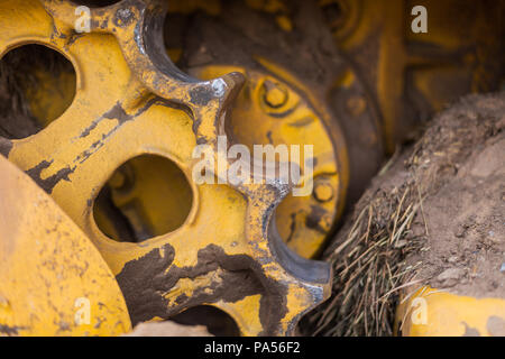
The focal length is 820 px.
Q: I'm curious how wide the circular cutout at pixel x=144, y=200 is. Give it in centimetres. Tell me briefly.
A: 11.5 centimetres, roughly.
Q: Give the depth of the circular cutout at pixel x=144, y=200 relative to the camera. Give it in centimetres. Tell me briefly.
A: 95.0 centimetres or so.
